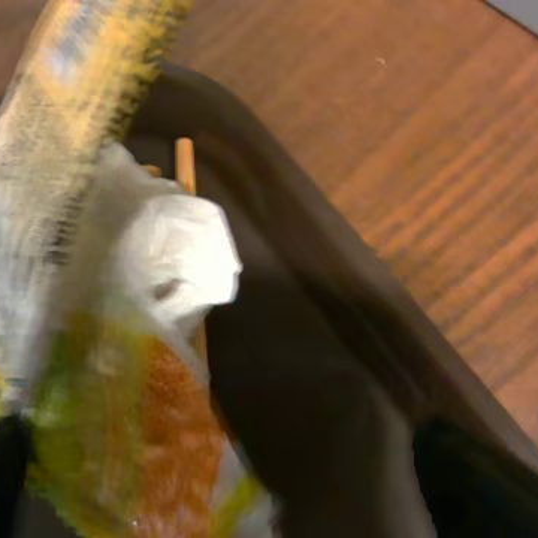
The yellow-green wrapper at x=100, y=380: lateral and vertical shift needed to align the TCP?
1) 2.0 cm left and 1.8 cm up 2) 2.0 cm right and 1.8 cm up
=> 1)
